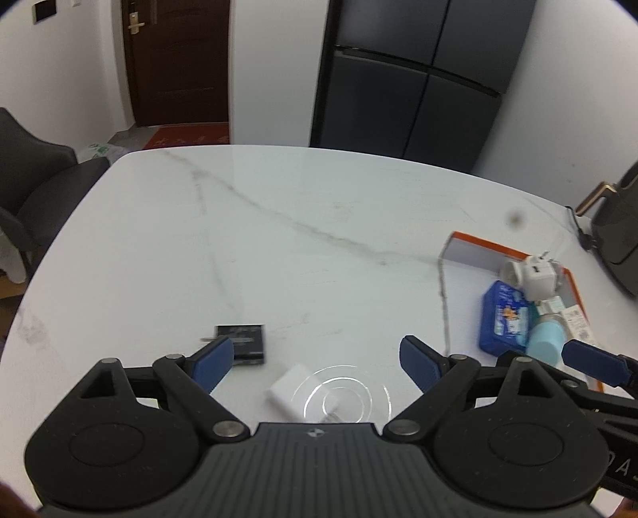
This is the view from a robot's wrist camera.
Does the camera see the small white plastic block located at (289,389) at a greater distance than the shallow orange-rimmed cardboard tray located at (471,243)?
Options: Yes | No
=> No
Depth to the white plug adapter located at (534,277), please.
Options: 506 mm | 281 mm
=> 281 mm
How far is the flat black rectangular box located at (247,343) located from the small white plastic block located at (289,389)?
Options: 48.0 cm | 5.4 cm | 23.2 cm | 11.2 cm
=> 5.4 cm
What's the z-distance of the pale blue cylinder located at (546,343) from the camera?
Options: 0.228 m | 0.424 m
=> 0.228 m
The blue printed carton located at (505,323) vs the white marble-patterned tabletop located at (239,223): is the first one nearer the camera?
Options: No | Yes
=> Yes
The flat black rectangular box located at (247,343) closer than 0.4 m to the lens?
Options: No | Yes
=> Yes
